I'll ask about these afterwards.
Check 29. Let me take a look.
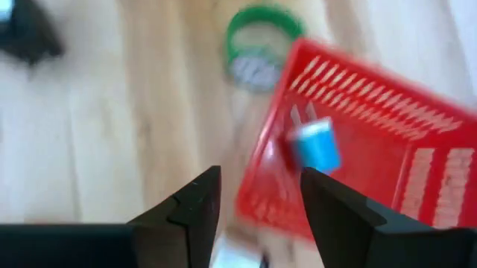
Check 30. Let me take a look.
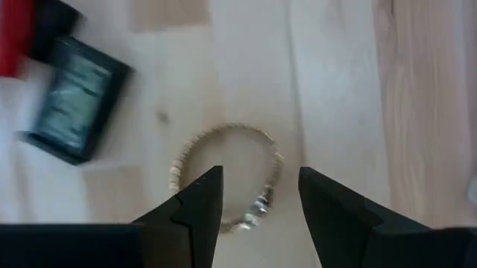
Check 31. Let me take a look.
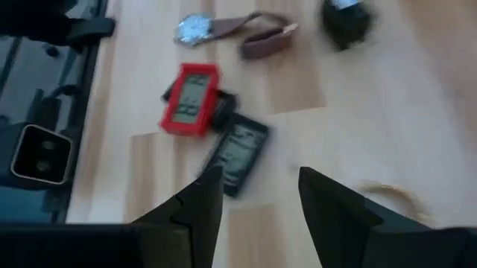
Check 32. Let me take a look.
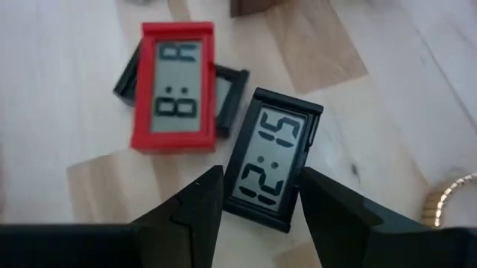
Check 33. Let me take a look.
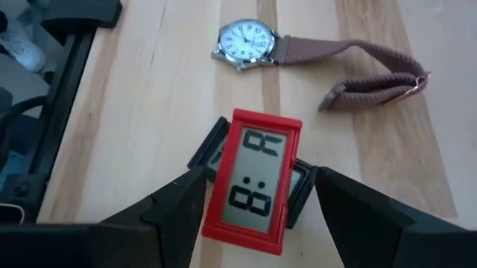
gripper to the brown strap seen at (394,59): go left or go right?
Right

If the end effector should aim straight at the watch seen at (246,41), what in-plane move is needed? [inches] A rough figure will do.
Left by 0 inches / up by 2 inches

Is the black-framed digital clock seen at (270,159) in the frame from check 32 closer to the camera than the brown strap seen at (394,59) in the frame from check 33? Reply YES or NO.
YES

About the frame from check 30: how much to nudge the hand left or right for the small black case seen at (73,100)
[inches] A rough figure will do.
Left by 4 inches

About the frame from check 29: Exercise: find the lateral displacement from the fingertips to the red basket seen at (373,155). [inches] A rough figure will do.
Right by 4 inches

